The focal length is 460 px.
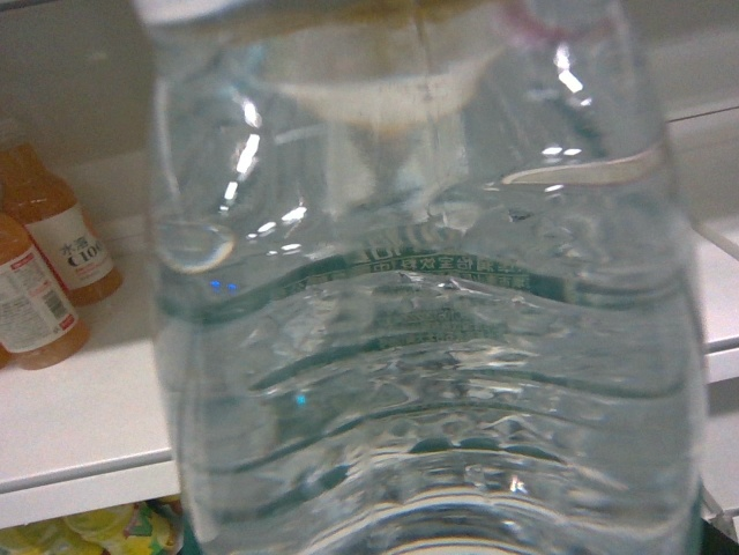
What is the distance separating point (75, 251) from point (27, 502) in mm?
255

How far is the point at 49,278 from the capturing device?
414 millimetres

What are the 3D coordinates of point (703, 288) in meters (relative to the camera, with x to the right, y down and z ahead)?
(0.267, -0.001, 0.373)

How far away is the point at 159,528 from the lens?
551 millimetres

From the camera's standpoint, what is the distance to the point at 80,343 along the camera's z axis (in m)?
0.444

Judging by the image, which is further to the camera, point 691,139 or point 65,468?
point 691,139

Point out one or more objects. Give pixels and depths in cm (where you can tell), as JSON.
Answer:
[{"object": "water", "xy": [427, 348]}, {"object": "white shelf", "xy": [94, 429], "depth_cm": 35.5}]

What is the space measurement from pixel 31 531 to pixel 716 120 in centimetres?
94.5

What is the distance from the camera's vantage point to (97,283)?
0.506m

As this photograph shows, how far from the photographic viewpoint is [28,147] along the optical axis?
0.444 metres

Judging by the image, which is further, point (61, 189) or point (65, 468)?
point (61, 189)

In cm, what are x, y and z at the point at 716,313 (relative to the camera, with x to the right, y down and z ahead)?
(25.9, 1.9, 34.9)

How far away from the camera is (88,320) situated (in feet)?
1.585

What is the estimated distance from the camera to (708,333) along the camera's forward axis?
0.330 meters

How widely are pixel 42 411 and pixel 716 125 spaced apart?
0.827 metres

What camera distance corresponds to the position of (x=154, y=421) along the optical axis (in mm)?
350

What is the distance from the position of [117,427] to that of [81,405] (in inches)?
2.15
